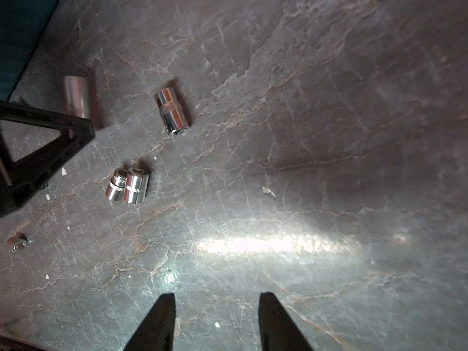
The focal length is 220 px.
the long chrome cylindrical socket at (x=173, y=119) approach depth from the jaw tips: 10.1 cm
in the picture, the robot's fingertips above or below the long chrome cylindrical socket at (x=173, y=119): below
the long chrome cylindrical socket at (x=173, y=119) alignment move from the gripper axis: left: 3.1 cm / up: 5.6 cm
